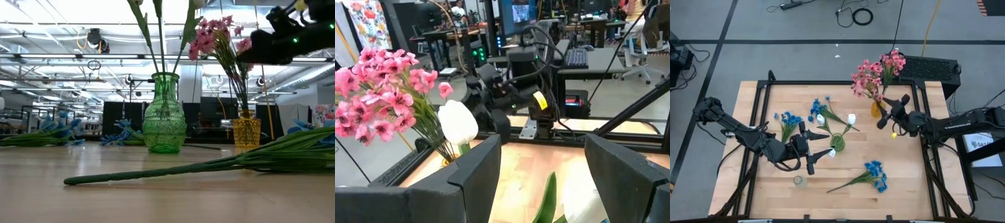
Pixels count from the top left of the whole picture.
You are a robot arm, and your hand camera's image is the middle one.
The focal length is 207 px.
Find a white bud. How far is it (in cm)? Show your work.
Pixel: (459, 121)
Opposite edges: (445, 105), (469, 141)
Size in pixels = √((469 - 445)² + (141 - 105)²) = 43 px
True size ≈ 4.5 cm
Distance from the camera = focal length · true size / size in pixels = 207 · 4.5 / 43 = 21.7 cm
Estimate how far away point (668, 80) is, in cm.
51.8
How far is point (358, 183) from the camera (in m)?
1.93
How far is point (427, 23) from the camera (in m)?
4.16
